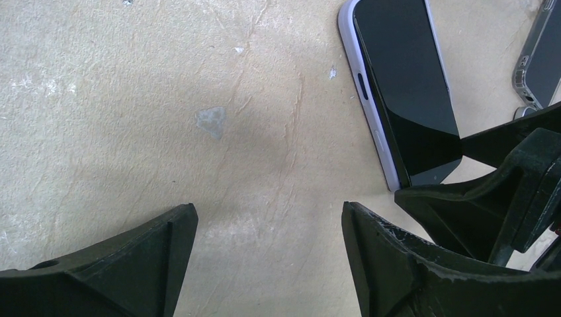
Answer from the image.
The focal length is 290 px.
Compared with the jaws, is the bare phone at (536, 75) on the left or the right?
Right, judging by the image.
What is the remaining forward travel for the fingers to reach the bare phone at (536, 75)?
178 mm from the fingertips.
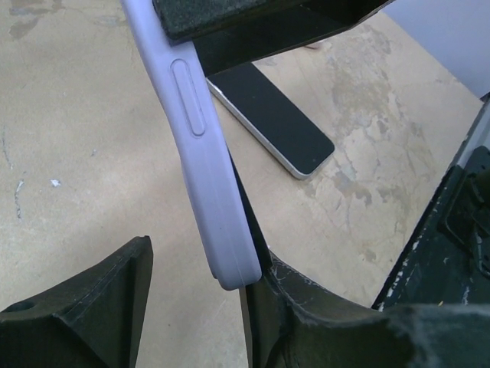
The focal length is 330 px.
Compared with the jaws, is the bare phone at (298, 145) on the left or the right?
Right, judging by the image.
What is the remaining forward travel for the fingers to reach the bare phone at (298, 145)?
163 mm from the fingertips.
